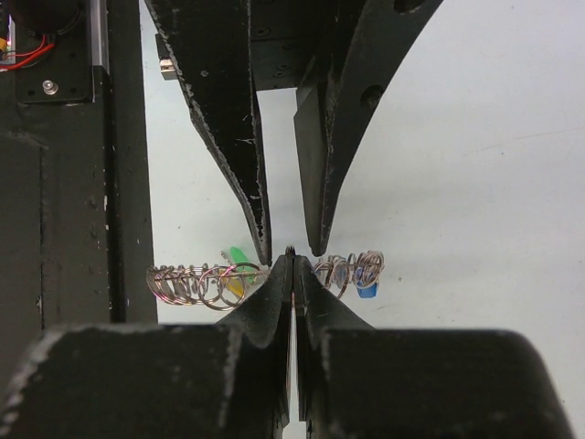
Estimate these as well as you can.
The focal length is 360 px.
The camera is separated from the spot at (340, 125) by 12.0 cm.
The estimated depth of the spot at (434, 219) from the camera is 39.9 cm.
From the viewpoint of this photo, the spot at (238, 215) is 37.2 cm away.
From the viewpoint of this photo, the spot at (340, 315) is 8.4 cm away.
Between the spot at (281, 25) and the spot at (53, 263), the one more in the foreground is the spot at (281, 25).
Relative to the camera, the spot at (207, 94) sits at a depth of 10.2 cm.
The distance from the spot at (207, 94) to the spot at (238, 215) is 27.5 cm.
